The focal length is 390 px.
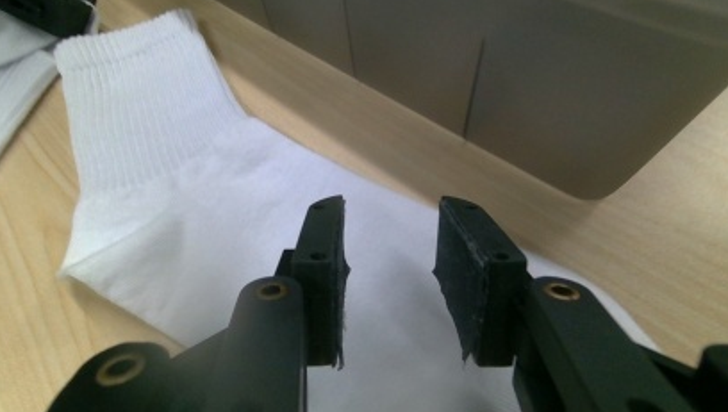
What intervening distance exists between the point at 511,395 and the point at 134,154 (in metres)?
0.17

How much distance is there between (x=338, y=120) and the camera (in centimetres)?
16.9

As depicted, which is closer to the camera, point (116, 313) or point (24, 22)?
point (116, 313)

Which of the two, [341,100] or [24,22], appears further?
[24,22]

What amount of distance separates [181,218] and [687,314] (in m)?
0.17

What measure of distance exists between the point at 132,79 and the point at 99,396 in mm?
187

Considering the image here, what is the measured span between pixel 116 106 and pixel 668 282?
0.23 metres

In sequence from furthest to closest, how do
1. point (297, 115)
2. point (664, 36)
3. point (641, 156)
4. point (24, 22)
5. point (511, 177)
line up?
point (24, 22), point (297, 115), point (511, 177), point (641, 156), point (664, 36)

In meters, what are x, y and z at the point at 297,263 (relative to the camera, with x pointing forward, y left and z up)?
(0.072, 0.012, -0.011)

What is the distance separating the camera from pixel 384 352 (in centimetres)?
11.8

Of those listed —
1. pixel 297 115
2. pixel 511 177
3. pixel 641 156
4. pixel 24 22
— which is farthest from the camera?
pixel 24 22

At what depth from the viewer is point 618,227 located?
5.34 inches

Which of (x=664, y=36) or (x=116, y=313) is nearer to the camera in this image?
(x=664, y=36)

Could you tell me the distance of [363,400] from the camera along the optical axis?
0.11 meters

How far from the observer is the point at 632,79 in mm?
95

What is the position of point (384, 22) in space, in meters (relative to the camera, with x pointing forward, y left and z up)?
(0.138, -0.007, 0.066)

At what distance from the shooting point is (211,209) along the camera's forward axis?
0.15 metres

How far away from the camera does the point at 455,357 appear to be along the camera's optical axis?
11.6 centimetres

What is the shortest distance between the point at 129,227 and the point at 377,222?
9.4 centimetres

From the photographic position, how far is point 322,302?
7.3 cm

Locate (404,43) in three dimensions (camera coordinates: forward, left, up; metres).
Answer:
(0.140, -0.014, 0.059)

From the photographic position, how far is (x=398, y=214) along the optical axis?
14.2 centimetres

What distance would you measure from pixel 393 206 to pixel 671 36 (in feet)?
0.29
